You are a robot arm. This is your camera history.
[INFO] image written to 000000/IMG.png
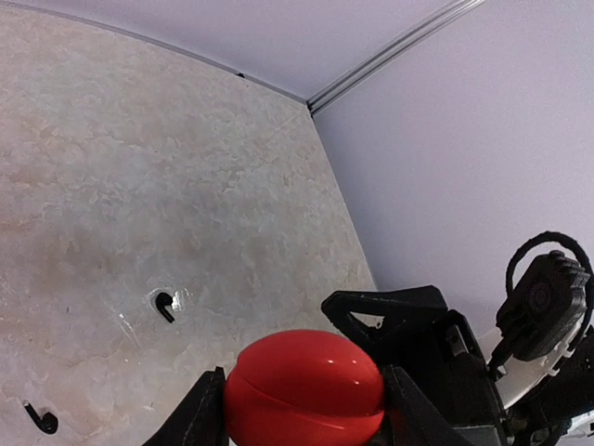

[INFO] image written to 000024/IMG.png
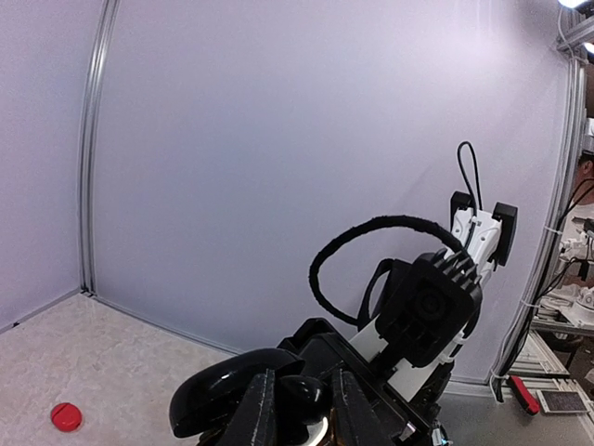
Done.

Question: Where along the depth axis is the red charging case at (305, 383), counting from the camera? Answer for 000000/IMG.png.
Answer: 7.4cm.

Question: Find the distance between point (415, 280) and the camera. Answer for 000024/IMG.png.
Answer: Roughly 13.5cm from the viewpoint.

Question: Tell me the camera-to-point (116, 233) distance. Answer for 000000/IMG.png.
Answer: Depth: 29.7cm.

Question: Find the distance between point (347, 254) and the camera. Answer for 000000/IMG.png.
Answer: 61.1cm from the camera.

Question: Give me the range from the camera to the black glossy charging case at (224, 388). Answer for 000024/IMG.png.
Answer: Its depth is about 8.6cm.

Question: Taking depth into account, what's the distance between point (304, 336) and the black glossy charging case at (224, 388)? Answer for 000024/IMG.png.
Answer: Approximately 9.9cm.

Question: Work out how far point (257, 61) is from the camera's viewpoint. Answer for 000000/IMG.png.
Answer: Somewhere near 62.0cm.

